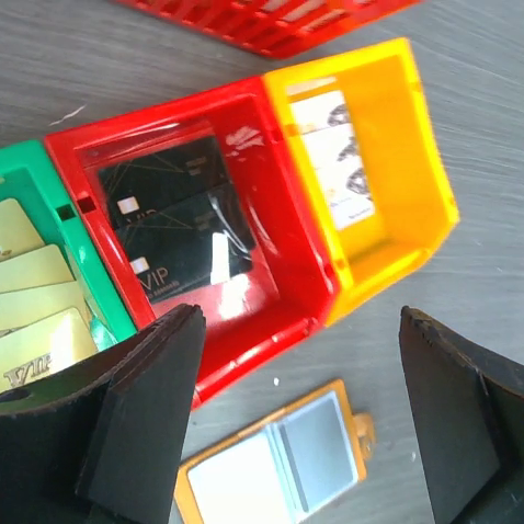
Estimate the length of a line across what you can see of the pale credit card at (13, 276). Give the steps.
Actual size ≈ 1.9 cm
Opposite edges: (10, 258), (16, 290)
Size in pixels = √((16 − 10)² + (290 − 258)²) = 33 px
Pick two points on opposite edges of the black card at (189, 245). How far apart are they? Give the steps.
Actual size ≈ 6.1 cm
Opposite edges: (173, 205), (205, 285)
Size in pixels = √((205 − 173)² + (285 − 205)²) = 86 px
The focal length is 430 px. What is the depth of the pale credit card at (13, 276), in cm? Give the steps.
Distance from the camera = focal length × actual size ÷ size in pixels = 430 × 1.9 ÷ 33 = 24.8 cm
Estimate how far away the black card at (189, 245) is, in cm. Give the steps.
Distance from the camera = focal length × actual size ÷ size in pixels = 430 × 6.1 ÷ 86 = 30.5 cm
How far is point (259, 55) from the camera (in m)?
0.326
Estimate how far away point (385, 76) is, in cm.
31.4
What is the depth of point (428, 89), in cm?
41.6
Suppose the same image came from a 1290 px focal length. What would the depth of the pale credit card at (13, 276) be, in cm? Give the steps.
Distance from the camera = focal length × actual size ÷ size in pixels = 1290 × 1.9 ÷ 33 = 74.3 cm
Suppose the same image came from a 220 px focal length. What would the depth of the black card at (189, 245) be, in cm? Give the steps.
Distance from the camera = focal length × actual size ÷ size in pixels = 220 × 6.1 ÷ 86 = 15.6 cm
